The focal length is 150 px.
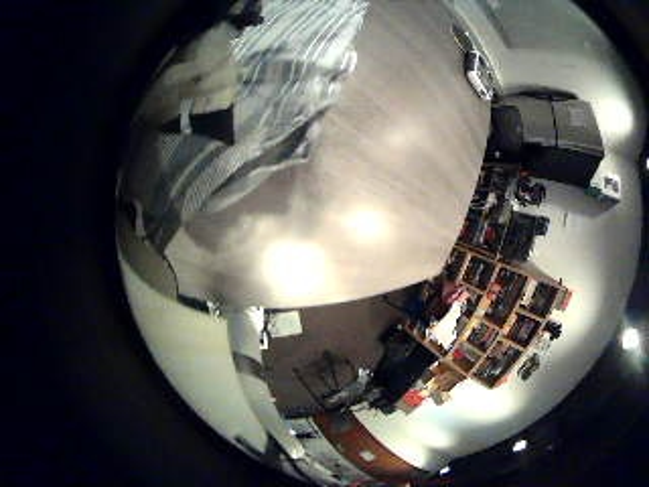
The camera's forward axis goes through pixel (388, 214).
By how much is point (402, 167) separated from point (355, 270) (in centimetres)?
21.7

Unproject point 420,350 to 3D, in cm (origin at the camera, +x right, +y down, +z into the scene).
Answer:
(47.1, 202.3, 176.3)

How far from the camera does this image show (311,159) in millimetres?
185

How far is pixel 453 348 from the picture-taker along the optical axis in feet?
4.762

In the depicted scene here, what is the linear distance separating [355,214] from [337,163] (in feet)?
0.281

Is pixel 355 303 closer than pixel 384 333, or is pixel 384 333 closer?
pixel 355 303

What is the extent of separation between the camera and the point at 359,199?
0.247 m

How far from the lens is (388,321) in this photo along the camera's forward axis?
5.677 ft

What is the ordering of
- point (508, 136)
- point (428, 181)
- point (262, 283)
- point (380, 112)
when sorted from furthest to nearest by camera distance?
point (508, 136)
point (428, 181)
point (380, 112)
point (262, 283)

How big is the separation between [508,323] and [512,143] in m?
1.837

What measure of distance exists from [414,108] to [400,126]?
6.2 centimetres

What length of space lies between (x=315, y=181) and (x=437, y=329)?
136.1 centimetres

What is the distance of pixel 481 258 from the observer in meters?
1.749

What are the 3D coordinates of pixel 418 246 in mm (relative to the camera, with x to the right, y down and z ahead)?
(75, 81, 378)

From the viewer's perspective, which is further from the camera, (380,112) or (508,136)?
(508,136)

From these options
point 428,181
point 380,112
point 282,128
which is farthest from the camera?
point 428,181

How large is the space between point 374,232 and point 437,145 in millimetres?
251

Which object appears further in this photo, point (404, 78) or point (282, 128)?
point (404, 78)

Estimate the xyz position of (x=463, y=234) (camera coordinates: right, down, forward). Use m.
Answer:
(1.042, 0.279, 2.000)

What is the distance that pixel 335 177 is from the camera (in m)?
0.213

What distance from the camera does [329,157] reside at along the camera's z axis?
200mm

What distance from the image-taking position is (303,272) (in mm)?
210

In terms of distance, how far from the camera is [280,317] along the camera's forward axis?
0.834m
